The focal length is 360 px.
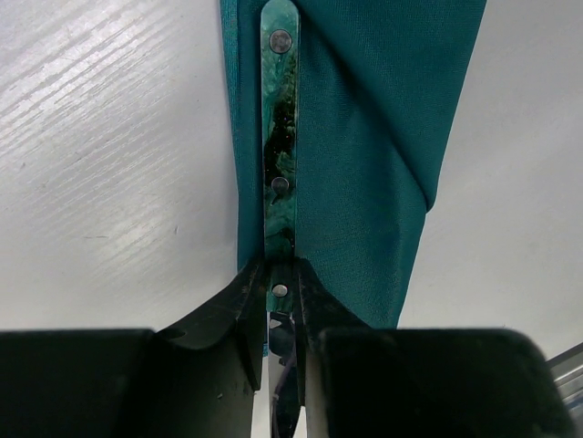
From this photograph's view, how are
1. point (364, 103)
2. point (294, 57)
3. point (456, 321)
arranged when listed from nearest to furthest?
point (294, 57) → point (364, 103) → point (456, 321)

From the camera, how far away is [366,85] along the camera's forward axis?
128mm

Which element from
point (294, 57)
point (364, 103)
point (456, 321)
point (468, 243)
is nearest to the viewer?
point (294, 57)

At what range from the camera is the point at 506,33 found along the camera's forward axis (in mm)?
137

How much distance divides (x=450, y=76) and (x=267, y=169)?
8.0 cm

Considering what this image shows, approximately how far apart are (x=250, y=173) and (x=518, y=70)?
11.9 cm

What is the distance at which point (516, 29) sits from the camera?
0.451ft

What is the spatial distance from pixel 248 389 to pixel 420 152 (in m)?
0.114

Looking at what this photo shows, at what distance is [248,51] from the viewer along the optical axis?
0.377 feet

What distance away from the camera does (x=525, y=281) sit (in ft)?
0.737

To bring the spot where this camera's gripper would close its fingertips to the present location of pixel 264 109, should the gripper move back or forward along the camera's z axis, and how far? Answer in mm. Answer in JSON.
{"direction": "back", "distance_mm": 33}

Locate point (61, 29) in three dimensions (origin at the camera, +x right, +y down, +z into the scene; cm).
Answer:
(-6.9, -5.8, 10.5)

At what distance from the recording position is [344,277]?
0.533 ft

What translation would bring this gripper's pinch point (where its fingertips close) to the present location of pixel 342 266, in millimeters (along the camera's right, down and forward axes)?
(27, 3, 10)

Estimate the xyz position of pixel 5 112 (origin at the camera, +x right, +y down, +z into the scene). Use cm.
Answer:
(-9.2, -3.6, 11.3)

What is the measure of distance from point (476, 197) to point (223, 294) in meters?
0.140

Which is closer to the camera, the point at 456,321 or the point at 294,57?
the point at 294,57

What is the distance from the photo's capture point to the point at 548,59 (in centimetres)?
14.7

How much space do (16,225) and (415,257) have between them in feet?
0.589

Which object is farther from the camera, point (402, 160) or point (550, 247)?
point (550, 247)

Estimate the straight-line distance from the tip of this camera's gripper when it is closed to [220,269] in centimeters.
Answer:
3.2

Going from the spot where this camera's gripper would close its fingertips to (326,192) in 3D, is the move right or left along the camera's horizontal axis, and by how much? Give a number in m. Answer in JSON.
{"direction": "right", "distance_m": 0.019}

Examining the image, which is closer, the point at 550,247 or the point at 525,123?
the point at 525,123

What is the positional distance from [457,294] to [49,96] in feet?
0.726

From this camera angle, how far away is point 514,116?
0.158m

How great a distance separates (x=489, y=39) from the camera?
0.137 metres

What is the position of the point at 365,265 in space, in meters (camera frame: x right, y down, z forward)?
(0.033, 0.019, 0.162)
